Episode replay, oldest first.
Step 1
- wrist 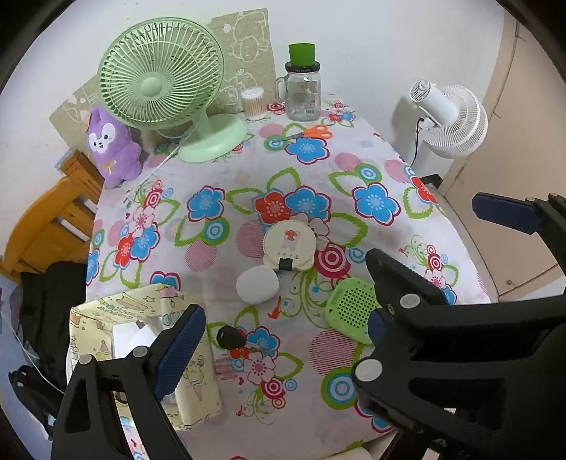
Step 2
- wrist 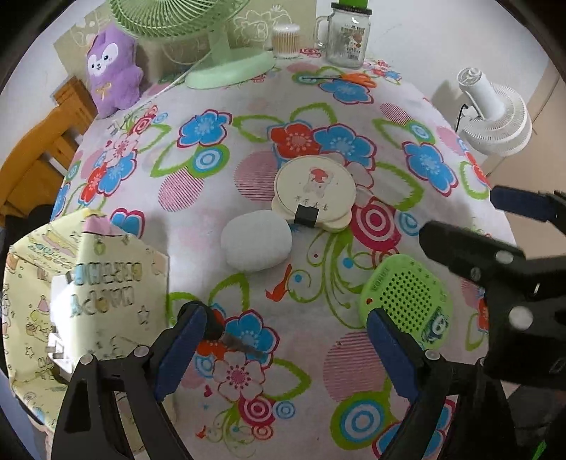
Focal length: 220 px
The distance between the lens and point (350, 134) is 224 mm.
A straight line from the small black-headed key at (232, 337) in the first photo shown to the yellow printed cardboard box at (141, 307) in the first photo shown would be 123 mm long.
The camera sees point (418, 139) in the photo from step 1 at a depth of 573 mm.
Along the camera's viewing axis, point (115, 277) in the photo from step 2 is 99 mm out.
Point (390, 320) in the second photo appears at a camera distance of 95 mm.
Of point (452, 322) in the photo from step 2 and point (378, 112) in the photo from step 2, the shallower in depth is point (452, 322) in the photo from step 2.
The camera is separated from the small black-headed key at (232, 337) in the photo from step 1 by 257 mm.
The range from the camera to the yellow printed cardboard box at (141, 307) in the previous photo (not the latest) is 222 mm.
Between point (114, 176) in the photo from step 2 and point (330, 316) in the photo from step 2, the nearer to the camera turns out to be point (330, 316) in the photo from step 2.
